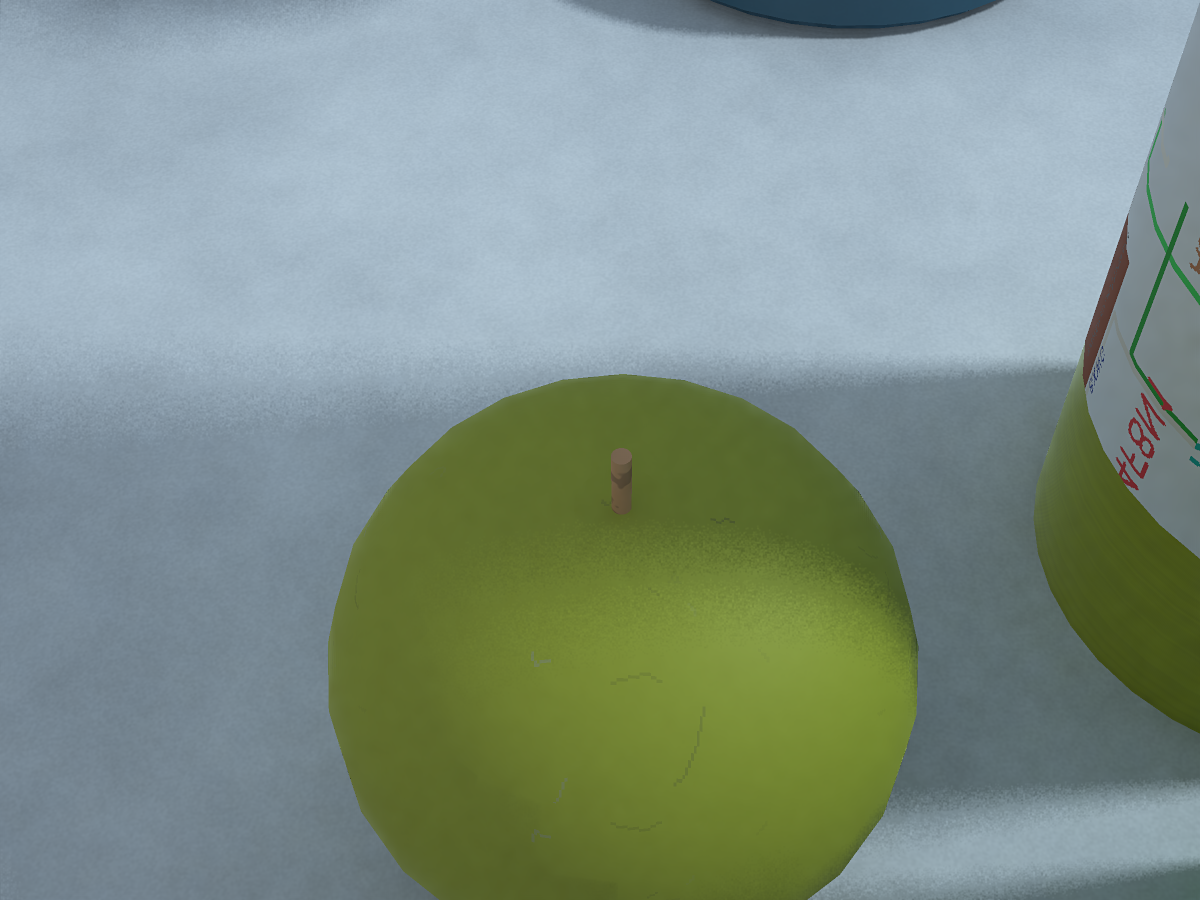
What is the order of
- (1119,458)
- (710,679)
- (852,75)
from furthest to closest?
(852,75) > (1119,458) > (710,679)

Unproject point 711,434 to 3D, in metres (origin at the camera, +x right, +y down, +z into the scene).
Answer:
(0.015, -0.002, 0.209)

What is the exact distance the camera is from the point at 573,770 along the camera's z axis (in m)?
0.189

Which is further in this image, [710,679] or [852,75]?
[852,75]

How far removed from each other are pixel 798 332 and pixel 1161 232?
0.106m

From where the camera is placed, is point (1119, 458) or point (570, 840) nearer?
point (570, 840)

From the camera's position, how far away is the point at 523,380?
0.312 metres

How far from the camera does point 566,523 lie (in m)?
0.197

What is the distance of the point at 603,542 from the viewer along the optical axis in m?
0.195

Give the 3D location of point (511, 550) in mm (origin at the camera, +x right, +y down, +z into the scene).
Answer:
(-11, 12, 197)

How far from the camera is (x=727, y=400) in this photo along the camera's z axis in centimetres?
22.0

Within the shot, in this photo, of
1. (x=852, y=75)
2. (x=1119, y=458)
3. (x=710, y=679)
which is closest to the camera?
(x=710, y=679)

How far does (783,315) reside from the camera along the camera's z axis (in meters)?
0.322

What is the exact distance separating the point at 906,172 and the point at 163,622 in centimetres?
18.2

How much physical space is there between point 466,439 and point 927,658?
0.331 ft

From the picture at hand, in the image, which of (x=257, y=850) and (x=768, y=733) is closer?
(x=768, y=733)

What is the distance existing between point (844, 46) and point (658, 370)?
10.9 centimetres

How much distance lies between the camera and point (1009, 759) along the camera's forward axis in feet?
0.856

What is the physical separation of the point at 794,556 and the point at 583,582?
0.027 metres

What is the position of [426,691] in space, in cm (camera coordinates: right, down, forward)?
(-2.1, 3.0, 19.6)

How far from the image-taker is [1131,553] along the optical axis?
25.0cm

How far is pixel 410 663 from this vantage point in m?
0.198

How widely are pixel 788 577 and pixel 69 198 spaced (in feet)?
0.701
